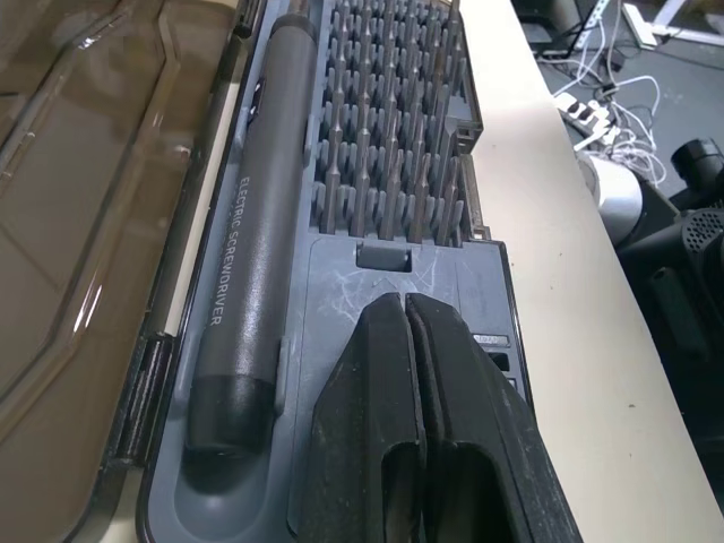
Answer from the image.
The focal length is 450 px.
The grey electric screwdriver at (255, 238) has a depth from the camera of 10 centimetres.
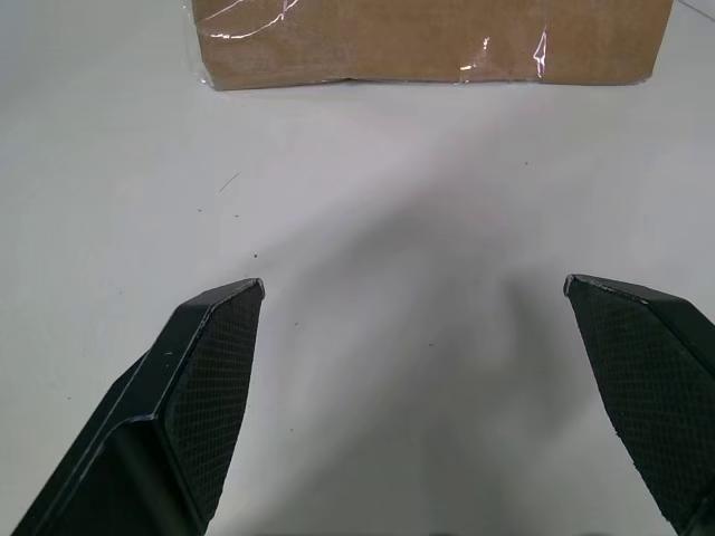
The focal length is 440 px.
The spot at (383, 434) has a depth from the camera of 13 centimetres.
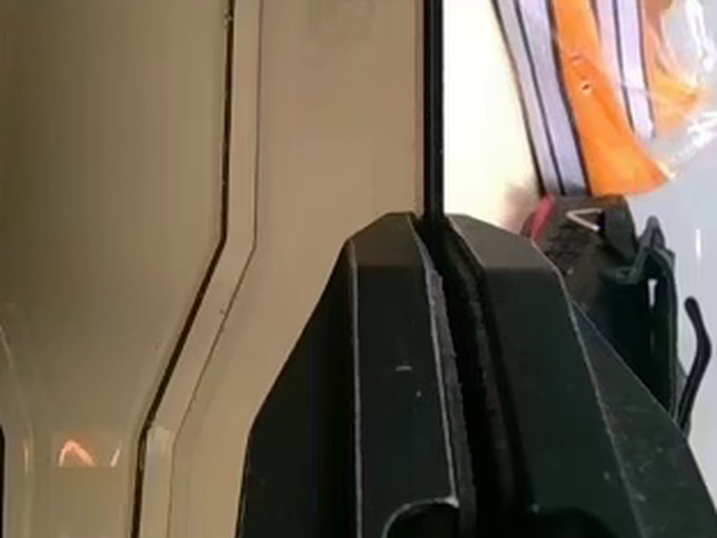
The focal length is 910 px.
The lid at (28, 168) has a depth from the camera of 13 centimetres.
